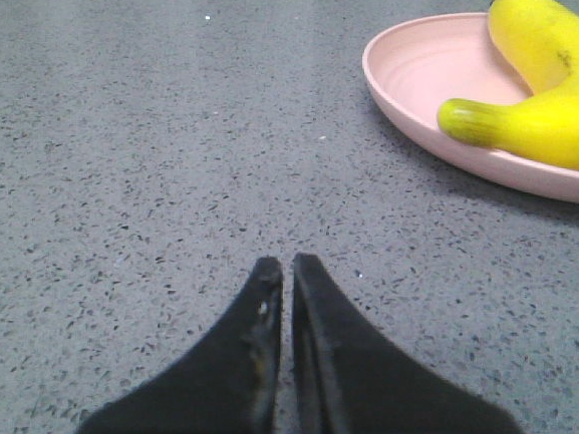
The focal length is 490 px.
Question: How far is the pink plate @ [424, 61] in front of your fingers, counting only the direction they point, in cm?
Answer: around 22.8 cm

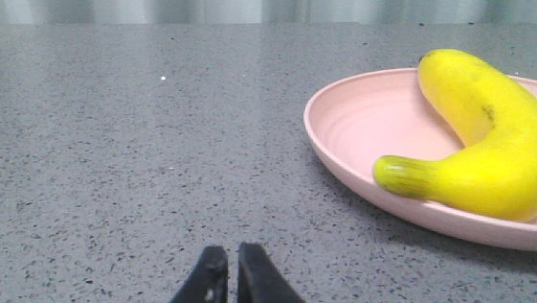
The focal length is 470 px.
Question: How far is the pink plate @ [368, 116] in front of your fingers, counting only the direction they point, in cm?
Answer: around 22.6 cm

